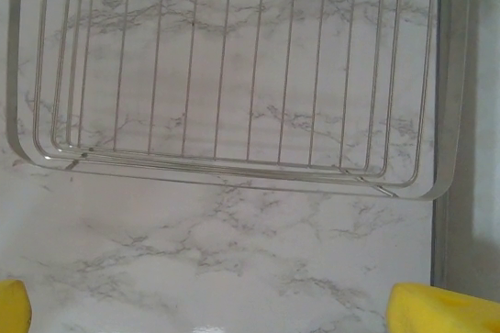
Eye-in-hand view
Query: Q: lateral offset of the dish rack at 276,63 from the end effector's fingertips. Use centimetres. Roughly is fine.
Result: 7 cm to the right.
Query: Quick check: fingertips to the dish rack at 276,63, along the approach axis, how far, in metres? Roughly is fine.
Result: 0.30 m.
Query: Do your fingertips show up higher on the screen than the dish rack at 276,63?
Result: No.
